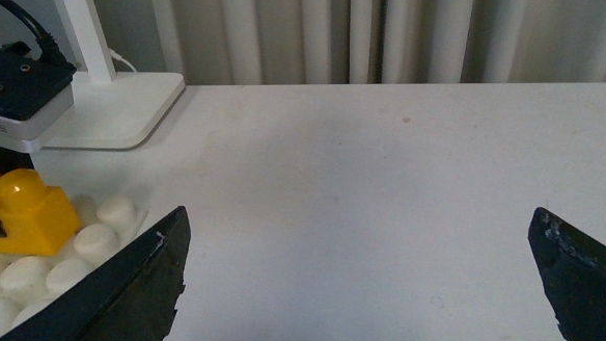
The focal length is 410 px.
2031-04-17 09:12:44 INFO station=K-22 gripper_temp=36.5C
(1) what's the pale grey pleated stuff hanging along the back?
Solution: a curtain
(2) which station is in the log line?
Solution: K-22
(3) Determine whether the yellow block at pixel (27, 207) is within 40 cm of the end-effector fingertips. True or false?
Solution: True
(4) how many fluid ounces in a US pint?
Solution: There are 16 US fluid ounces in a US pint.
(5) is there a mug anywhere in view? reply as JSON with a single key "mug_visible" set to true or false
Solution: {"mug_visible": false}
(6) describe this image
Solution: A mostly bare white tabletop seen between two black gripper fingers, with a yellow block by a white knobbly surface at left, a white stand base behind it and a grey curtain at the back.
